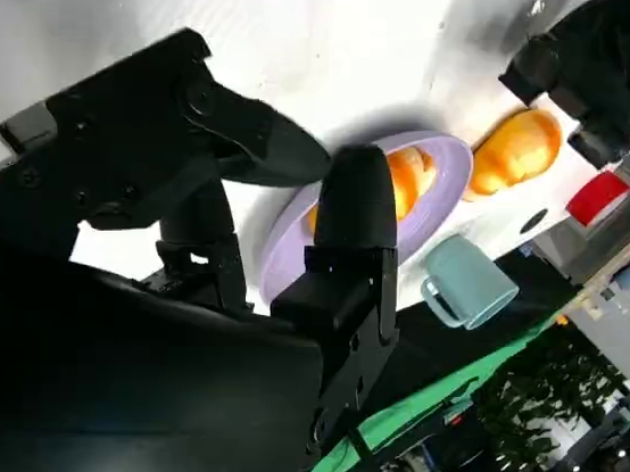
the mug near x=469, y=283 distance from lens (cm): 51.0
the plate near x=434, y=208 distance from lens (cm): 40.2
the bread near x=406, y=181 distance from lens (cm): 28.2
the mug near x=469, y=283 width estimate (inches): 4.4
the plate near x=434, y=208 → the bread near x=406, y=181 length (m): 0.129
